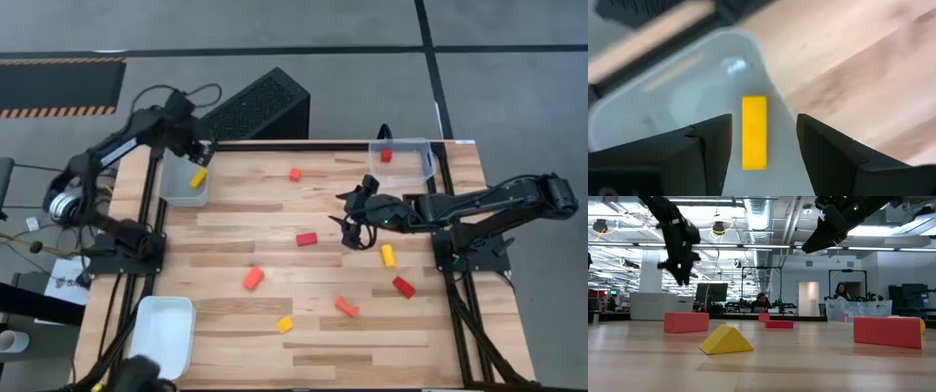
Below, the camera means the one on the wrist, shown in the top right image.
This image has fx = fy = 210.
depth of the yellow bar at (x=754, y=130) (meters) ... 0.207
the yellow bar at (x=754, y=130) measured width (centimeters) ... 2.6
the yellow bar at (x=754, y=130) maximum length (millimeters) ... 74
